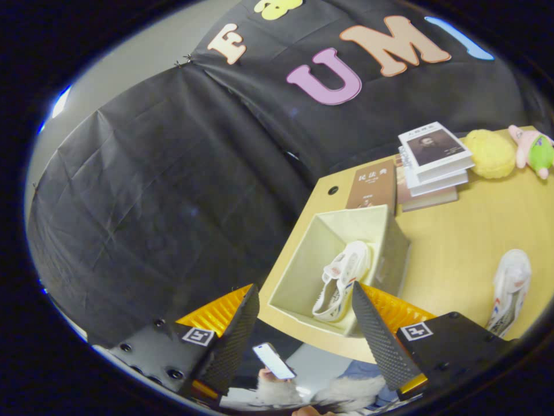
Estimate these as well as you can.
1. For this photo, is point x=445, y=231 or point x=234, y=297 closer to the camera? Tell me briefly.
That would be point x=234, y=297.
2. As seen in the photo, which lies farther from the camera: point x=430, y=127 or point x=341, y=283? Tell me briefly.
The farther one is point x=430, y=127.
3. How much distance lies between point x=445, y=231 and point x=285, y=323, point to point in centimetres? Tell me briefly.
My estimate is 49.1cm.
4. Could you tell me how far apart point x=234, y=297 and point x=430, y=127 really are in centimetres? Tell me briefly.
Estimated: 74.9cm.
5. Need to know if point x=309, y=243 is further from the camera than point x=319, y=130.
Nope.
